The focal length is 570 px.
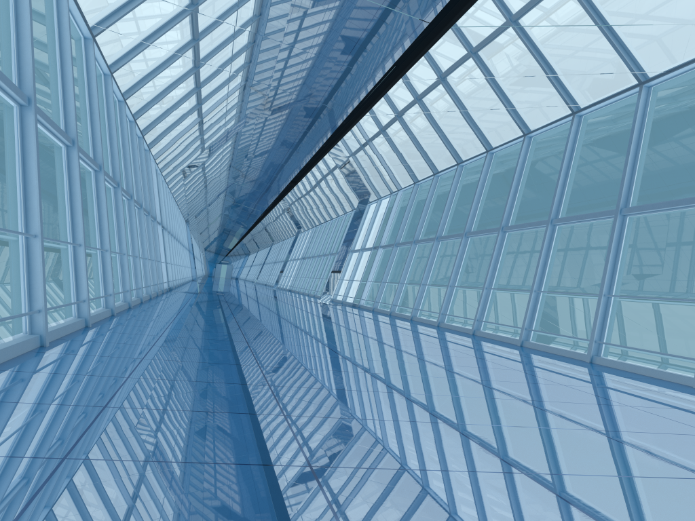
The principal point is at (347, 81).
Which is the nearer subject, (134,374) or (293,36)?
(134,374)

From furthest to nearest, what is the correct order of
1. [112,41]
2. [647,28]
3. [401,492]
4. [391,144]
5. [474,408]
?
[391,144] → [112,41] → [647,28] → [474,408] → [401,492]

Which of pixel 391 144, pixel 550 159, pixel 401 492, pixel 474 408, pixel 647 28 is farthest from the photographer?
pixel 550 159

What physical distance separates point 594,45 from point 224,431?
6.48 metres

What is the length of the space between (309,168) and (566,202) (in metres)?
28.3

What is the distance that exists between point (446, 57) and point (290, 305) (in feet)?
42.2

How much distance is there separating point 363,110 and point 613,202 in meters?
36.2

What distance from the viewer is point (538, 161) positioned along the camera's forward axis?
39744mm

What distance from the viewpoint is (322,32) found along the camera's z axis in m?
7.34

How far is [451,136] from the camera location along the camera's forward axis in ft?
41.9

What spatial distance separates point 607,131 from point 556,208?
3578cm

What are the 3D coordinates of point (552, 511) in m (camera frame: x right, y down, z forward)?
(0.80, 1.67, 2.23)

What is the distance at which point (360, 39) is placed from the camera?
23.7ft

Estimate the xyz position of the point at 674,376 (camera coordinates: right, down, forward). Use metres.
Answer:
(3.88, 3.50, 6.82)

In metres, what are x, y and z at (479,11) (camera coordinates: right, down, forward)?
(1.39, -0.74, 6.05)

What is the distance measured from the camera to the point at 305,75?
8929 millimetres

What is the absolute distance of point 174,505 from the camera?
1.96 meters

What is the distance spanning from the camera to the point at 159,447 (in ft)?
8.44

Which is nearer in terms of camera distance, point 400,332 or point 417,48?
point 417,48

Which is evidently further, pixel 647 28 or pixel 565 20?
pixel 647 28

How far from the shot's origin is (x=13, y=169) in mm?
22573

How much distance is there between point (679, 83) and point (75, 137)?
4962cm

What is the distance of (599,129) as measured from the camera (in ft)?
142
